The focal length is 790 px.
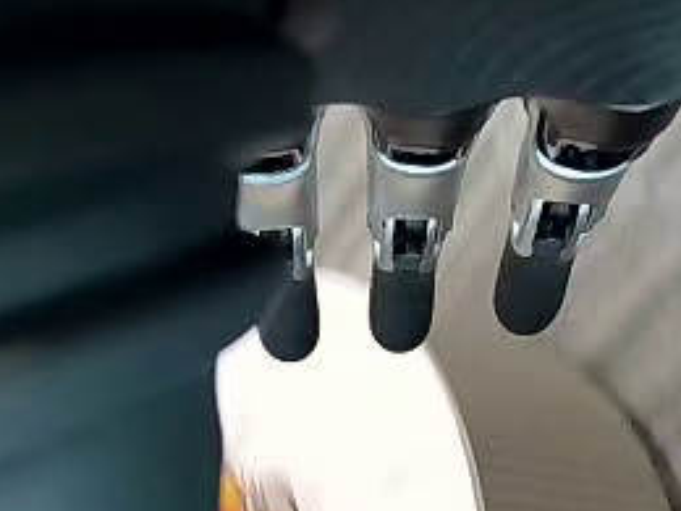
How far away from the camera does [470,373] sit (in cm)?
58.4

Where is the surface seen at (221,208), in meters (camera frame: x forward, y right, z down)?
(0.063, -0.009, -0.003)

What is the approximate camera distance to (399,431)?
0.51 metres

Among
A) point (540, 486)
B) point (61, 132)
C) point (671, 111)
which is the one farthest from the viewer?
point (540, 486)

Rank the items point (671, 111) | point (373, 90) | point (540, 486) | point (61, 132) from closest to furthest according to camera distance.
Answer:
point (61, 132) < point (373, 90) < point (671, 111) < point (540, 486)

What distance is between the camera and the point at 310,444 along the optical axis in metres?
0.60

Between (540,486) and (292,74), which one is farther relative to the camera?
(540,486)

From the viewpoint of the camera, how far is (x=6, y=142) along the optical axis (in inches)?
1.91

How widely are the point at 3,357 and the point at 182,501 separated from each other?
0.067 feet

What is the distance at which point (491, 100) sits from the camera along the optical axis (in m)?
0.09

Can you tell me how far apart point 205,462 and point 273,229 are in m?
0.08

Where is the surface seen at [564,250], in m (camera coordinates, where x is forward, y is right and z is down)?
(0.165, 0.046, -0.001)

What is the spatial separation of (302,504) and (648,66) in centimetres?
53.8

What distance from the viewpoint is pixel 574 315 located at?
0.75 metres

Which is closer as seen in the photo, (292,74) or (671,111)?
(292,74)

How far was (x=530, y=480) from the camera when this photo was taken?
0.53 meters

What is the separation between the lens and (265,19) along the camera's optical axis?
0.06 metres

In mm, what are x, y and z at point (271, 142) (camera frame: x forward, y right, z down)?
(67, -6, -9)

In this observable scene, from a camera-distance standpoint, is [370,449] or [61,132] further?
[370,449]

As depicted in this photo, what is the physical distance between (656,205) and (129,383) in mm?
718

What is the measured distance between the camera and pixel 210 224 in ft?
0.20

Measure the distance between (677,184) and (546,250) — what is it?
0.59 m
